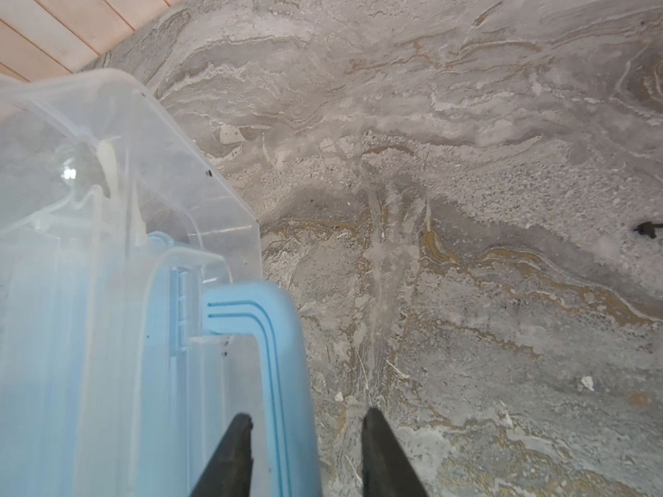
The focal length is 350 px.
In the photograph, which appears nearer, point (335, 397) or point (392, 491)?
point (392, 491)

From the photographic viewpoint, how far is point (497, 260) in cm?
23.0

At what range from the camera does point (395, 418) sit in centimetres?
23.2

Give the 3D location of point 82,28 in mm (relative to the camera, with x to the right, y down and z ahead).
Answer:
(-355, -295, 450)

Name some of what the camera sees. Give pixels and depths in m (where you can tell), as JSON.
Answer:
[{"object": "blue handle", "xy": [278, 339]}, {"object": "small black curled scrap", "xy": [650, 229], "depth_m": 0.204}]

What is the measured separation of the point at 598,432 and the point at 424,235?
13.3cm

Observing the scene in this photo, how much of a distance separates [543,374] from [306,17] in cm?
33.8

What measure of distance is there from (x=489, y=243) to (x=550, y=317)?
51mm

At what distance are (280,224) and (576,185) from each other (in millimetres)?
205

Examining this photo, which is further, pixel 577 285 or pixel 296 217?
pixel 296 217

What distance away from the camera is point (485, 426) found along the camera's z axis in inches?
8.44

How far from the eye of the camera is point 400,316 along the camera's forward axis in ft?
0.799

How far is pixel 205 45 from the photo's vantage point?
381 mm

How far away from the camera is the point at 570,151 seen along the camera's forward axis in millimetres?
229

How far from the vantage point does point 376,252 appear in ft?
0.848

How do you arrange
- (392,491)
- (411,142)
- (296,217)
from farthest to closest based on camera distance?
(296,217) → (411,142) → (392,491)

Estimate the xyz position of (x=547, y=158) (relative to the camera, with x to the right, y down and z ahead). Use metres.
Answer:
(0.136, -0.054, 0.232)

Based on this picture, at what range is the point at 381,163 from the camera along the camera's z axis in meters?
0.272
